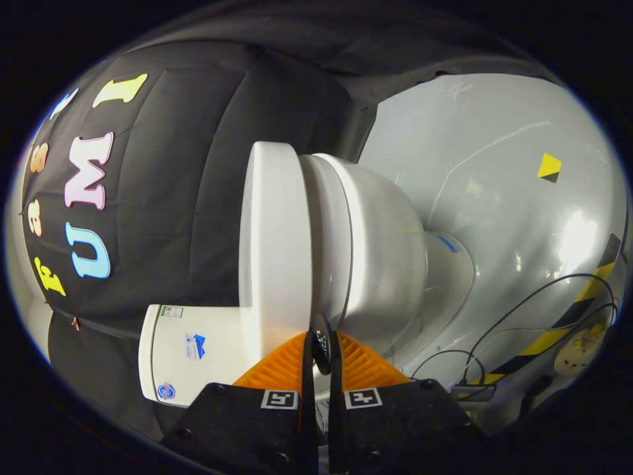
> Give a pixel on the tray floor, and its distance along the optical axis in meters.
Tray floor not found.
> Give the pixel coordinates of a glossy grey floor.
(488, 165)
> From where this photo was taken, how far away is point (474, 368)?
0.206 m.
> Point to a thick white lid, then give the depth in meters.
(274, 230), 0.122 m
